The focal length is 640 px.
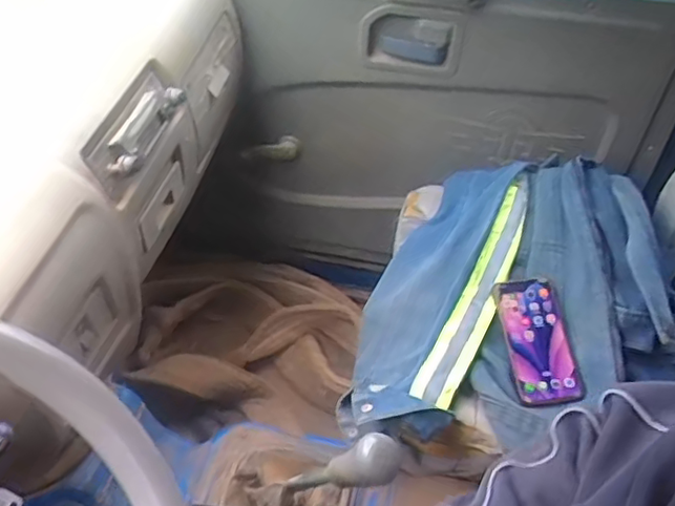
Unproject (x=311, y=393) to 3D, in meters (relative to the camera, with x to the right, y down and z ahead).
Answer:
(-0.047, 0.248, 1.139)

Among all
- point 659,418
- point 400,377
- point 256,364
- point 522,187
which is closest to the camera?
point 659,418

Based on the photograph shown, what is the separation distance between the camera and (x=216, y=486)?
0.803m

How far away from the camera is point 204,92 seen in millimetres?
817

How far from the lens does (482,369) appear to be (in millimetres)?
777

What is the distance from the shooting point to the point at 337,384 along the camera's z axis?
1.111 m

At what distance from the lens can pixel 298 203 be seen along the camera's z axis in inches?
46.37

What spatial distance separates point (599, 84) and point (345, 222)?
1.600 ft

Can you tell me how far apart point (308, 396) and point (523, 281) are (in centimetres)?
47.9

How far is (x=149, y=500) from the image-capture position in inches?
14.99

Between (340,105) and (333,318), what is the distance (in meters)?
0.402

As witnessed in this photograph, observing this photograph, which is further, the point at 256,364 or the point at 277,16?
the point at 256,364

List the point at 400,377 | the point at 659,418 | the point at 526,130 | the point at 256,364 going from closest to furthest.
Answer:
the point at 659,418 → the point at 400,377 → the point at 526,130 → the point at 256,364

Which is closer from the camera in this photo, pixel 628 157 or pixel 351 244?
pixel 628 157

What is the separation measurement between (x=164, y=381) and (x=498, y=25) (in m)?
0.743

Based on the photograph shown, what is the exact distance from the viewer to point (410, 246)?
901mm

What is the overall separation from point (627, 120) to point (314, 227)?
1.818 feet

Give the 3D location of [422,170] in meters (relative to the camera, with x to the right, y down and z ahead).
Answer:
(0.139, -0.135, 1.065)

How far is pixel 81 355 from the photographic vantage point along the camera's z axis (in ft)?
1.924

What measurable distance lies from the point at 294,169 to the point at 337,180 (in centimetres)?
7.7

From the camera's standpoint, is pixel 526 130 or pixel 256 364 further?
pixel 256 364

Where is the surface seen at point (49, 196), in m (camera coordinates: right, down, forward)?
(-0.249, -0.049, 0.547)

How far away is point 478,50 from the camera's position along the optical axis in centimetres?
86.1
